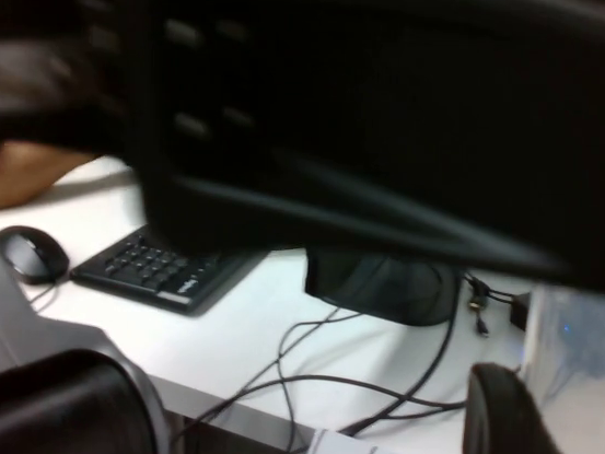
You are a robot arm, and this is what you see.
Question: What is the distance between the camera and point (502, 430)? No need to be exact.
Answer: 89 mm.

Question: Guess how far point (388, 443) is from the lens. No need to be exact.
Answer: 472 mm.

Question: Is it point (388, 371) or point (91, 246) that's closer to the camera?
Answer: Point (388, 371).

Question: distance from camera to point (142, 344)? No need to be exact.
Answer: 564 mm.

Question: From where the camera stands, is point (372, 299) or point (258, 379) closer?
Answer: Point (258, 379).

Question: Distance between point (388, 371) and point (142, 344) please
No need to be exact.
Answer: 209 mm.

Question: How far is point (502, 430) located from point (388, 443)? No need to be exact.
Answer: 406 mm.

